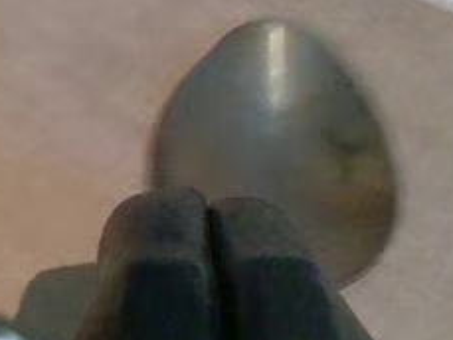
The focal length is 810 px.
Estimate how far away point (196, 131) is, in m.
0.158
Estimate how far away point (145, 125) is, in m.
0.163
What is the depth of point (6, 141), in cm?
16.2
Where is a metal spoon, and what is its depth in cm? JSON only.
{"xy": [270, 123], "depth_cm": 15.6}
